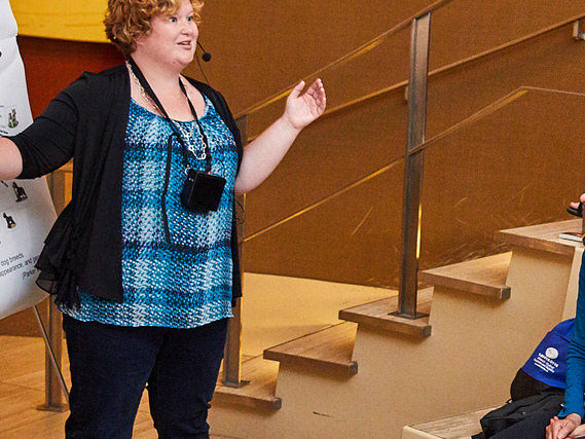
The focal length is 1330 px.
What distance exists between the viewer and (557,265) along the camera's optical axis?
427 centimetres

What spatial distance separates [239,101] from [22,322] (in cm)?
155

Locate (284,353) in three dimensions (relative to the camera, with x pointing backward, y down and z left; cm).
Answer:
(-494, 49, 3)

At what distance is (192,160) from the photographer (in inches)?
134

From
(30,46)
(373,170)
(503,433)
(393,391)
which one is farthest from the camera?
(30,46)

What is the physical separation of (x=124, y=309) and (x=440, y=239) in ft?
5.58

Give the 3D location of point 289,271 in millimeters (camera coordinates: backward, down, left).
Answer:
(-5619, 220, 9)

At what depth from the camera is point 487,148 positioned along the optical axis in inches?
185

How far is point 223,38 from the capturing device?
6.92 m

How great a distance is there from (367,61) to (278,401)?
1.93 metres

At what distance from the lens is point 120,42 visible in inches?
134

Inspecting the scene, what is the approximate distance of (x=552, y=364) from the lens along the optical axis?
11.7ft

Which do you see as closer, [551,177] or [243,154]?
[243,154]

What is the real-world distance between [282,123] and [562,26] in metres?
2.49

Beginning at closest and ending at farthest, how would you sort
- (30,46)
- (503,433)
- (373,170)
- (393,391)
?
(503,433) → (393,391) → (373,170) → (30,46)

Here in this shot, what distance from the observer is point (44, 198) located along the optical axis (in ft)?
12.0

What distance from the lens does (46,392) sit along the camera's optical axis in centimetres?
546

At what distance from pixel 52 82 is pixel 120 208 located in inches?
169

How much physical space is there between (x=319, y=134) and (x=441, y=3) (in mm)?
1868

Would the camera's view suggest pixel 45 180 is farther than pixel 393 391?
No

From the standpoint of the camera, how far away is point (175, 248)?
338 cm

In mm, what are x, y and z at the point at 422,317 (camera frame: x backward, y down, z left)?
(-4686, 345, -456)
